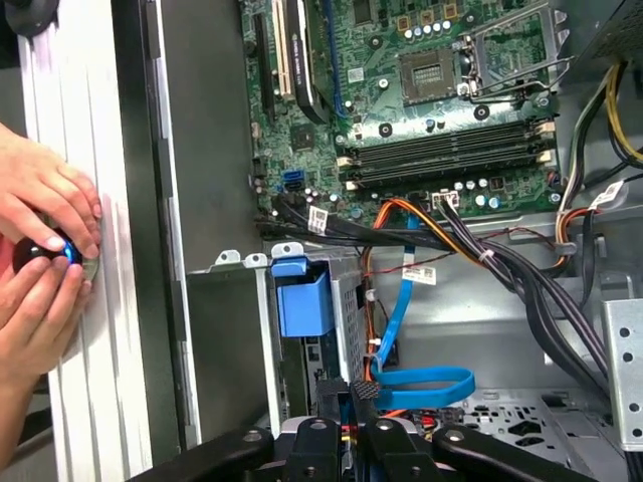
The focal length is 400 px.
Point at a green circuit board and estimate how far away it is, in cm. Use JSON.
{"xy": [376, 49], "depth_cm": 33.4}
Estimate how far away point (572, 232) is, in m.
0.274
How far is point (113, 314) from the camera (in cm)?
43.2
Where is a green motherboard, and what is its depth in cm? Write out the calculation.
Location: (407, 131)
Endpoints: (251, 113), (556, 103)
Span in the image = sqrt((556 - 251)**2 + (113 - 103)**2) = 305 px
Real span ~ 25.3 cm
Depth = focal length * real span / span in the image = 400 * 25.3 / 305 = 33.2 cm
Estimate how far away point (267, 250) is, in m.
0.363
